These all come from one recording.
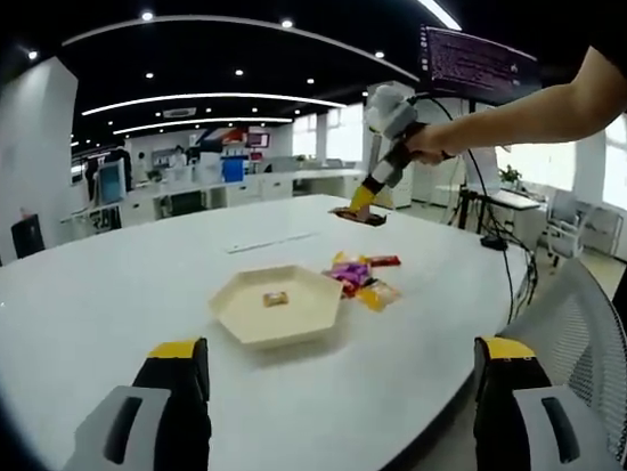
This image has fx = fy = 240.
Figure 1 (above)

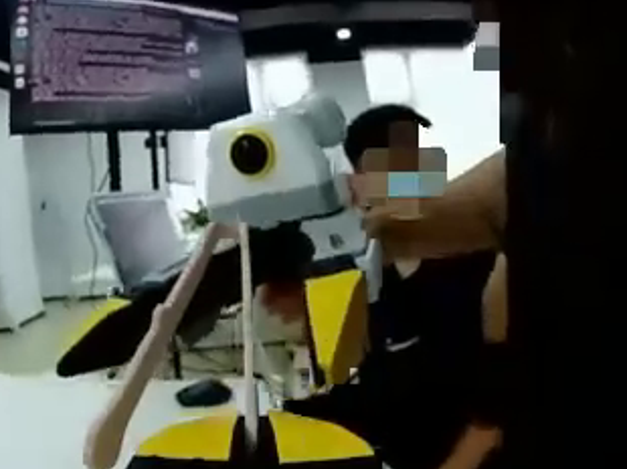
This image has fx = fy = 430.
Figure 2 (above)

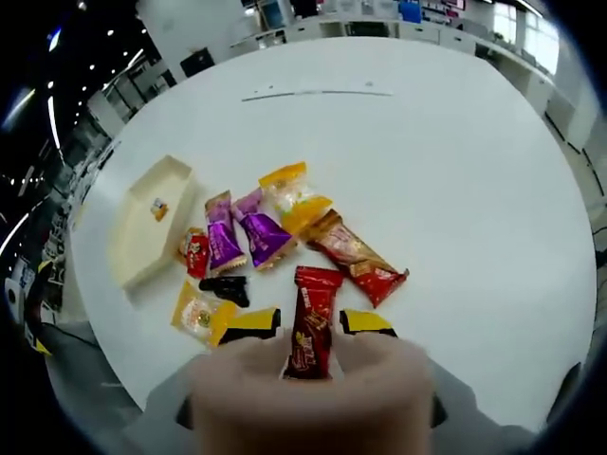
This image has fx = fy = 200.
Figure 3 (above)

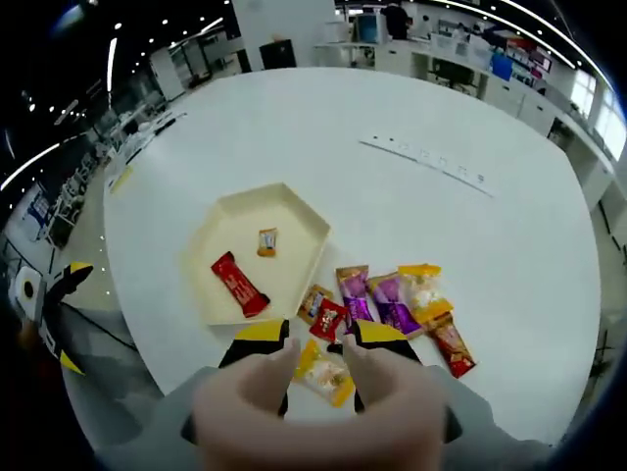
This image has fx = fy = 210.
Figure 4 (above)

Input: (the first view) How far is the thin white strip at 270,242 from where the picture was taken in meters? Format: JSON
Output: {"answer_m": 0.683}
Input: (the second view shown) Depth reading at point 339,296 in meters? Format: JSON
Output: {"answer_m": 0.164}
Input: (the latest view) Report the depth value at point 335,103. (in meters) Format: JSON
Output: {"answer_m": 0.511}
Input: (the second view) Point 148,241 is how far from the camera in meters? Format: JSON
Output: {"answer_m": 1.010}
